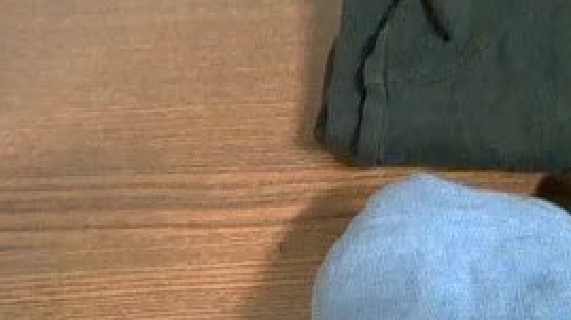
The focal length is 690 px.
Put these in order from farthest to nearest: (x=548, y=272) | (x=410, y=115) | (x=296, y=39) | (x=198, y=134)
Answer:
(x=296, y=39) → (x=198, y=134) → (x=410, y=115) → (x=548, y=272)

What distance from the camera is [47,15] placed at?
0.384m

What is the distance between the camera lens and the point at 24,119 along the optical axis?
0.331 metres

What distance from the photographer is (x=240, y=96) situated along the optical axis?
330 mm

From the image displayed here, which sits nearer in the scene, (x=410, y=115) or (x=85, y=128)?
(x=410, y=115)

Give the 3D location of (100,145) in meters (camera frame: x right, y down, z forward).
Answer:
(-0.081, -0.007, 0.316)

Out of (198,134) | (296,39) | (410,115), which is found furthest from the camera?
(296,39)

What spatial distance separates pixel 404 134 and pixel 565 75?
0.068m

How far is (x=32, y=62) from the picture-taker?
1.175 feet

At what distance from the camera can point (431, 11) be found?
0.928ft

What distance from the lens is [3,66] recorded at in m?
0.357

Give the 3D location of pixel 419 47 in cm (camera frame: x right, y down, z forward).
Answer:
(5.5, -4.6, 27.5)

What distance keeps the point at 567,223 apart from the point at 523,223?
0.052ft

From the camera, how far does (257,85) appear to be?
334 millimetres

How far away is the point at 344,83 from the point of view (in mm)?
282

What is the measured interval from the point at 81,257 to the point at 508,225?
16.5cm

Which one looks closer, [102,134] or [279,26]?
[102,134]

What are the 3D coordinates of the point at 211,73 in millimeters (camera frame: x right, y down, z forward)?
(-36, -43, 342)

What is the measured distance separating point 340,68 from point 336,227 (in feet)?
0.217

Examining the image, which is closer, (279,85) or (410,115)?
(410,115)

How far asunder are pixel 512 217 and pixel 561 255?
1.8 centimetres

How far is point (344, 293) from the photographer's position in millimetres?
192
